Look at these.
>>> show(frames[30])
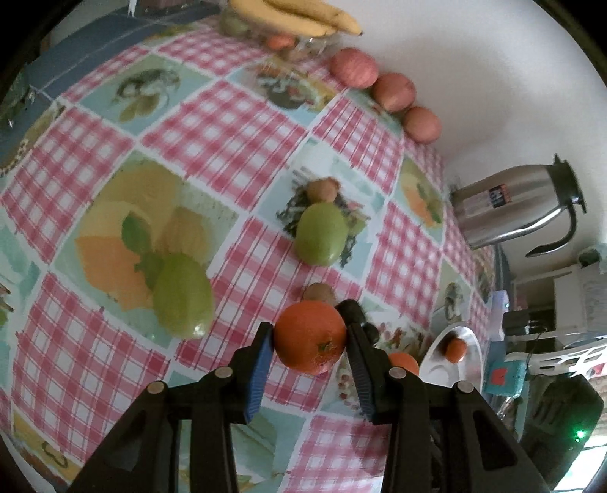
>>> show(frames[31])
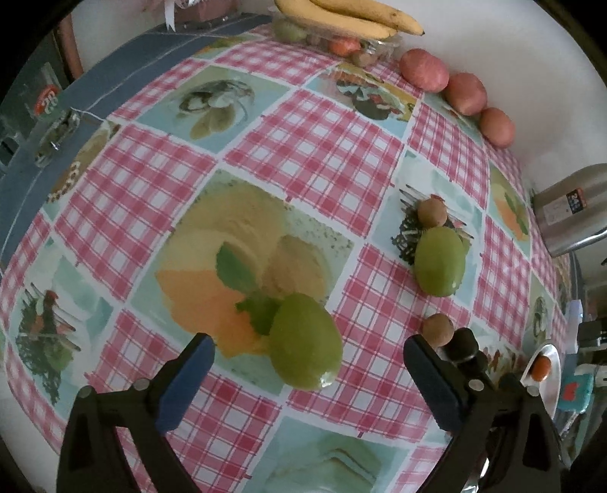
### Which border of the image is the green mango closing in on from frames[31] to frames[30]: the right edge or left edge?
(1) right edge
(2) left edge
2

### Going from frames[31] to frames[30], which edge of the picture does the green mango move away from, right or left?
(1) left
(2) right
2

